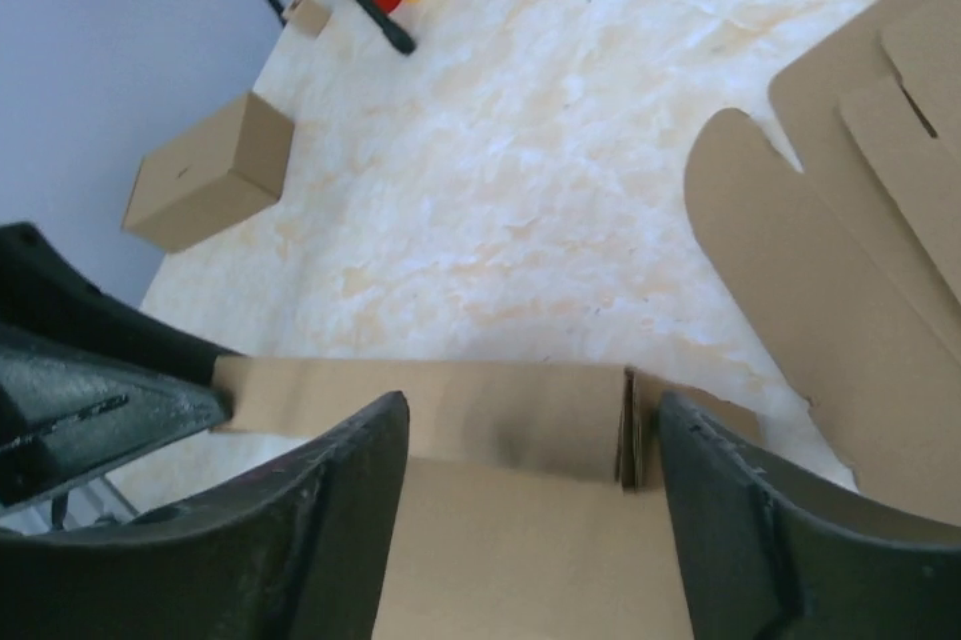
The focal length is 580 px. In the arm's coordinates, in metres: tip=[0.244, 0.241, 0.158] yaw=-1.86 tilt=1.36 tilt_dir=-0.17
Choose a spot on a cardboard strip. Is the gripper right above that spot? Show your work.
Cardboard strip: pixel (908, 419)
Where the gripper would land: (546, 410)
Error right in the image ~ 0.088 m
Error up in the image ~ 0.019 m
Image right, in the arm's axes = (cos(yaw), sin(yaw)) = (cos(-1.86), sin(-1.86)) = (-0.285, -0.958)
Image up, in the arm's axes = (-sin(yaw), cos(yaw)) = (0.958, -0.285)
Move = error right * image right + error up * image up = 0.088 * (-0.285, -0.958) + 0.019 * (0.958, -0.285) = (-0.007, -0.090) m
New position = tip + move = (0.244, 0.241) + (-0.007, -0.090) = (0.237, 0.151) m
Length of the move = sqrt((-0.007)**2 + (-0.090)**2) = 0.090 m
Lined up (within 0.02 m)? 0.090 >= 0.02, so no
